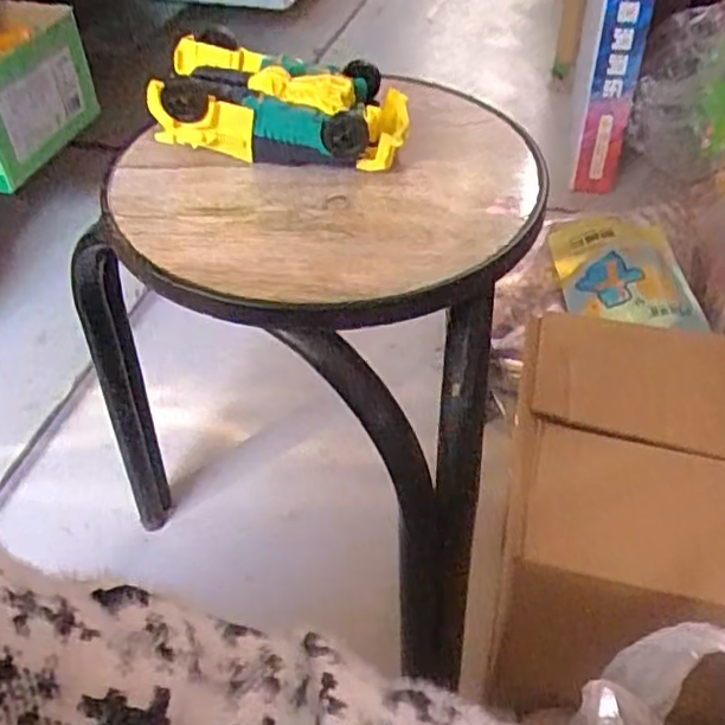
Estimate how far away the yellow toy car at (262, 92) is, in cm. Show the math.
Opposite edges: (149, 80), (406, 137)
Actual size ≈ 17.4 cm
Size in the image = √((406 - 149)² + (137 - 80)²) = 263 px
Focal length ≈ 750 px
Distance = focal length · actual size / size in the image = 750 · 17.4 / 263 = 49.6 cm
